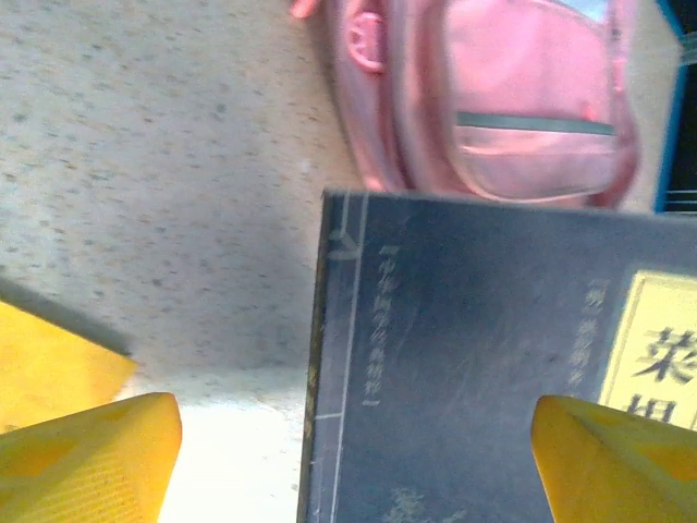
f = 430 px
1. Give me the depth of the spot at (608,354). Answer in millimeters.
It's roughly 122mm from the lens.
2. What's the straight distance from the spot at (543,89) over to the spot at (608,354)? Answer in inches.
Looks like 10.2in.
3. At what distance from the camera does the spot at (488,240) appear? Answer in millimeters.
It's about 115mm away.
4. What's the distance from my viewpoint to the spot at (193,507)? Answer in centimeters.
Maybe 25.4cm.
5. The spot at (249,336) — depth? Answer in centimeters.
Roughly 26.7cm.
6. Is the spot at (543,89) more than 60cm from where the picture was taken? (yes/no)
No.
